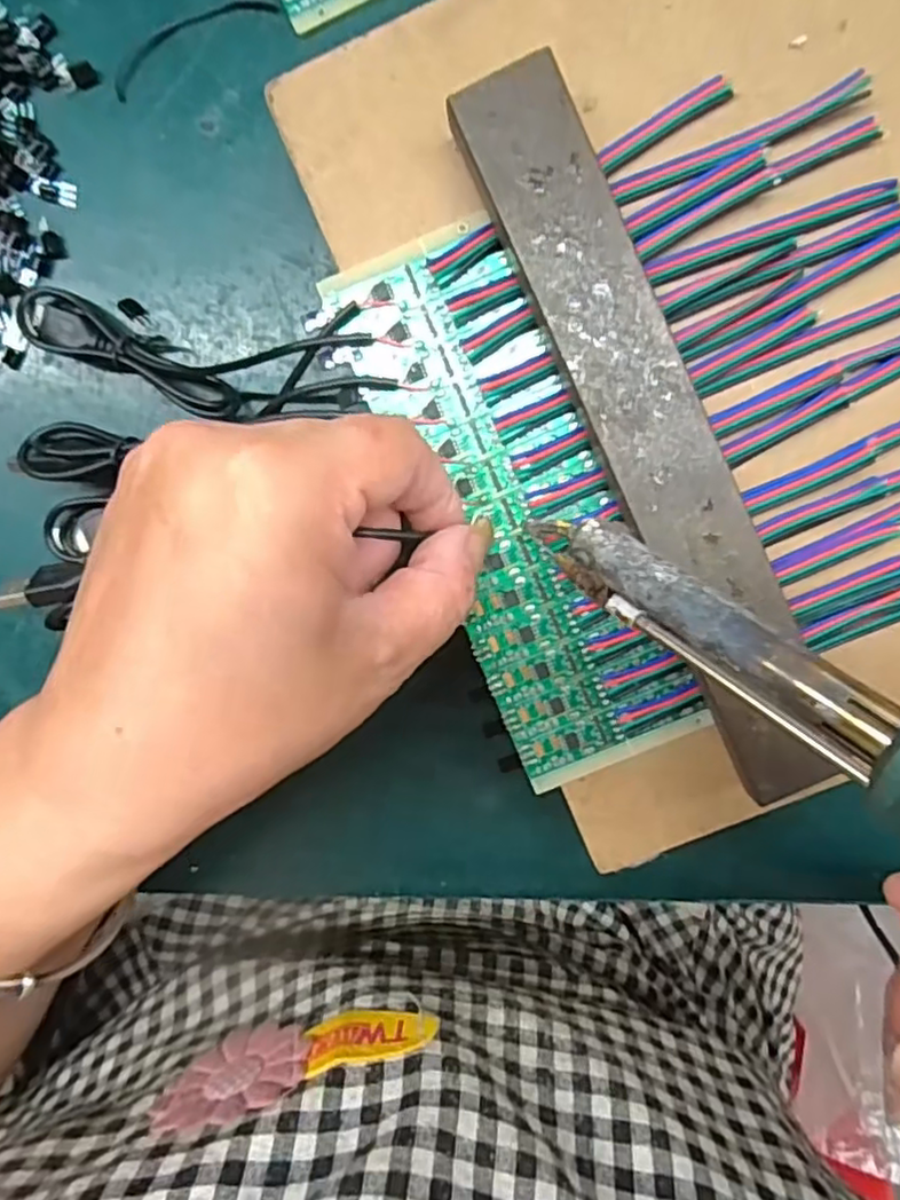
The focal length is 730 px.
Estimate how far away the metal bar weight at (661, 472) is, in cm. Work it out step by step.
Edges: (492, 74), (801, 791)
Physical size ≈ 22.1 cm
Size in the image = √((801 − 492)² + (791 − 74)²) = 781 px
Depth = focal length × physical size ÷ size in the image = 730 × 22.1 ÷ 781 = 20.7 cm
